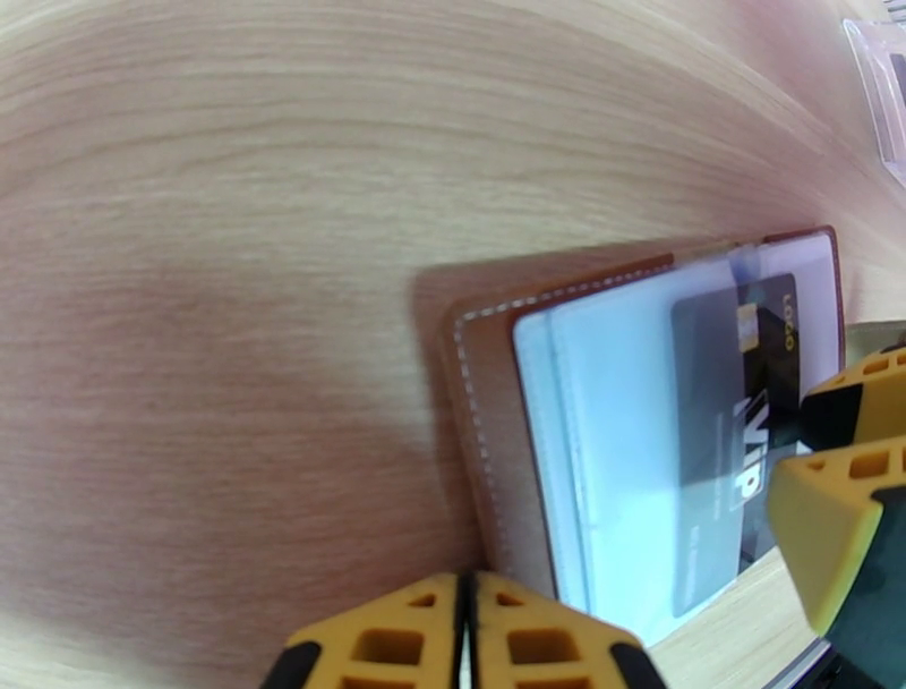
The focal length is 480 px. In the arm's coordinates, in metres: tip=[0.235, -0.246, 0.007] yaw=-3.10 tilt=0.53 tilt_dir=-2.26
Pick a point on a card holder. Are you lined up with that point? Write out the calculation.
Card holder: at (499, 453)
Spot straight below the gripper: (463, 582)
Error right in the picture ≈ 0.003 m
Error up in the picture ≈ 0.031 m
Picture right, in the arm's axes = (cos(yaw), sin(yaw)) = (cos(-3.10), sin(-3.10)) = (-0.999, -0.042)
Picture up, in the arm's axes = (-sin(yaw), cos(yaw)) = (0.042, -0.999)
Move = error right * picture right + error up * picture up = 0.003 * (-0.999, -0.042) + 0.031 * (0.042, -0.999) = (-0.002, -0.031) m
Goal = tip + move = (0.235, -0.246) + (-0.002, -0.031) = (0.233, -0.277) m
Length of the move = sqrt((-0.002)^2 + (-0.031)^2) = 0.031 m
Lined up (within 0.02 m)? 0.031 >= 0.02, so no
